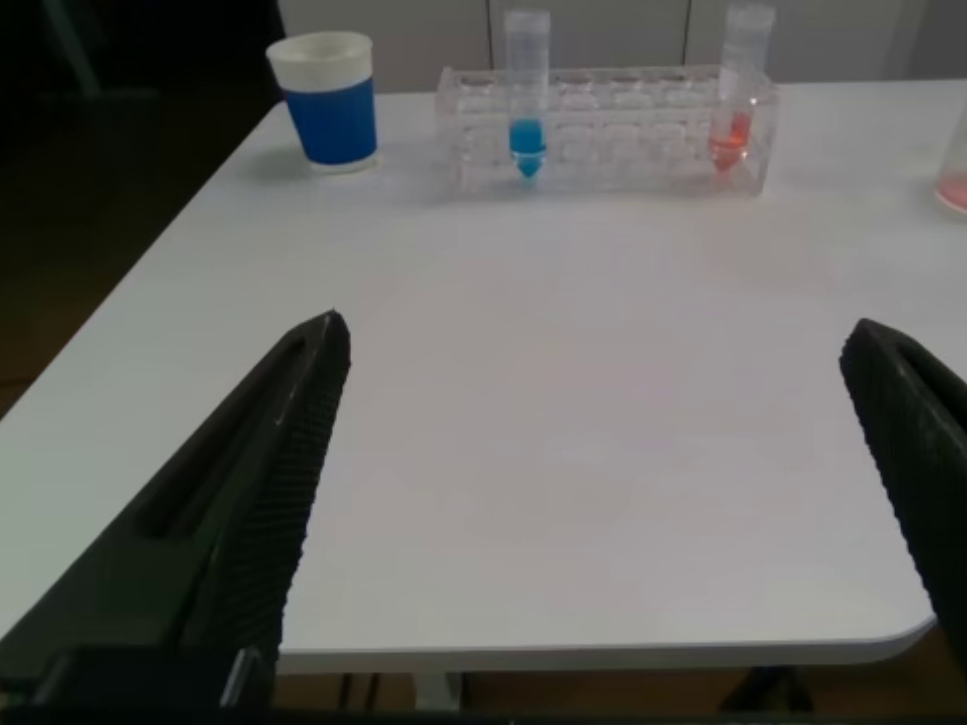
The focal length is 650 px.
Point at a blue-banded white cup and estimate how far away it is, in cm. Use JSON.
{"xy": [319, 61], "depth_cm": 46.4}
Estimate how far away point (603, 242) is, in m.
0.44
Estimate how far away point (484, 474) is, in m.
0.29
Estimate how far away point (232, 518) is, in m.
0.08
